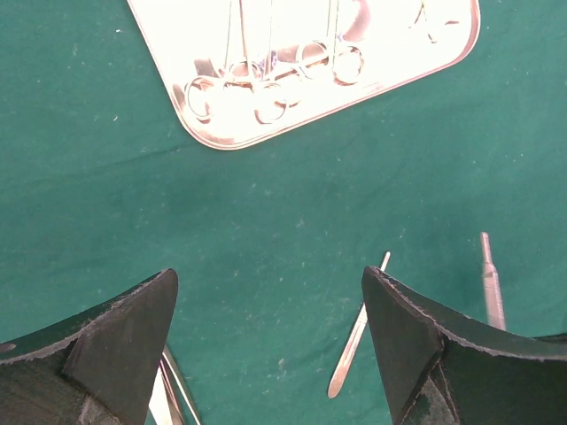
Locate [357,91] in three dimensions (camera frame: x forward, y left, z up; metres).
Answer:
(0.262, -0.052, 0.094)

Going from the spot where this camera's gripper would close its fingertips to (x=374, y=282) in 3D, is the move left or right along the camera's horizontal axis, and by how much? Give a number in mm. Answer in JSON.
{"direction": "right", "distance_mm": 40}

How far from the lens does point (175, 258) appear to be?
0.810 feet

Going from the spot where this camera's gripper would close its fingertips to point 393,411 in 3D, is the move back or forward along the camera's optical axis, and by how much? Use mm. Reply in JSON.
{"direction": "back", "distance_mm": 40}

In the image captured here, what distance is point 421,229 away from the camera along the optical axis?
29.7 centimetres

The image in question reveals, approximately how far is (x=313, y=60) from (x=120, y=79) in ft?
0.432

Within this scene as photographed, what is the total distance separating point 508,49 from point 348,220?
0.204 metres

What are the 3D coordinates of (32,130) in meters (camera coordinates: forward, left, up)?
(0.212, 0.160, 0.053)

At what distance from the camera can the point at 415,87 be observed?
0.903 feet

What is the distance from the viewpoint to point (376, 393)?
0.308 m

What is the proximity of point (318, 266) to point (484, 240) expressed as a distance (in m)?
0.162

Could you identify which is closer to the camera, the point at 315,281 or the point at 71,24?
the point at 71,24

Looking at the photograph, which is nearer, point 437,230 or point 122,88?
point 122,88

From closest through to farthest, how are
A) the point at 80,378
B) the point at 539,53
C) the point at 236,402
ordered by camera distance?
the point at 80,378 < the point at 236,402 < the point at 539,53

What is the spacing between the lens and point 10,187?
0.702 ft

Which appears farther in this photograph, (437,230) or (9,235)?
(437,230)

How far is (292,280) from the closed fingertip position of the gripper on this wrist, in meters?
0.128

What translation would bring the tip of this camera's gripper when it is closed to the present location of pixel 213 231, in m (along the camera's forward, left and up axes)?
(0.103, 0.047, 0.013)

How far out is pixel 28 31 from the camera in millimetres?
204

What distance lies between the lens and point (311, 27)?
24.6 centimetres

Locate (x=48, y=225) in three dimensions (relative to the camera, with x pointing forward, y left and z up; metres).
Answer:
(0.223, 0.157, -0.006)

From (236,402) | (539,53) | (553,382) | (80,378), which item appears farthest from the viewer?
(539,53)

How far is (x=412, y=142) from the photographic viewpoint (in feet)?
0.926

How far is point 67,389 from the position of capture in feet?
0.237

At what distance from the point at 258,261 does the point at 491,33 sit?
0.886 feet

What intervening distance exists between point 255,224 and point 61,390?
19.2cm

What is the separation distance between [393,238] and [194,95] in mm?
192
